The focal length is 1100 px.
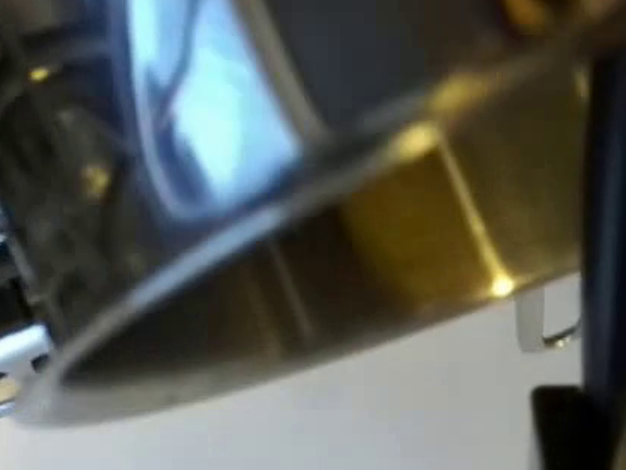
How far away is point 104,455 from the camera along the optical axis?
0.67m

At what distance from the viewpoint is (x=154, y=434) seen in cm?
65.5

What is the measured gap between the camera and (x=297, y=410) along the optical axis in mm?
625

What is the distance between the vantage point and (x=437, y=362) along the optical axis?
59.8 centimetres

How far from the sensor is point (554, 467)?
13.9 centimetres

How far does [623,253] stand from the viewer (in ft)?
0.42

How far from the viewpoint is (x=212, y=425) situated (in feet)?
2.11

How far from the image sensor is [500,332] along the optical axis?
0.59 metres
